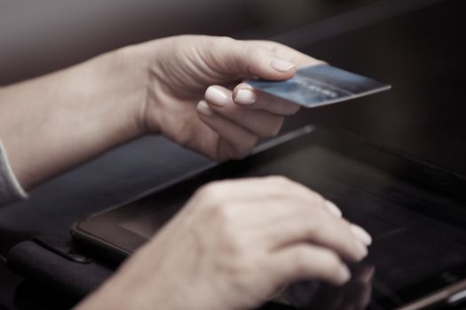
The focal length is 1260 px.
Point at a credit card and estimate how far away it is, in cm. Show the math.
Location: (320, 85)
Edge pixels: (248, 83), (390, 85)
Apparent size = sqrt((390 - 248)**2 + (85 - 83)**2) = 142 px
Physical size ~ 9.3 cm
Depth = focal length * physical size / apparent size = 1260 * 9.3 / 142 = 82.5 cm
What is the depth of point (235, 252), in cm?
65.5
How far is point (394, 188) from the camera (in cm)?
82.2
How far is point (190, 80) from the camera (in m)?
0.922
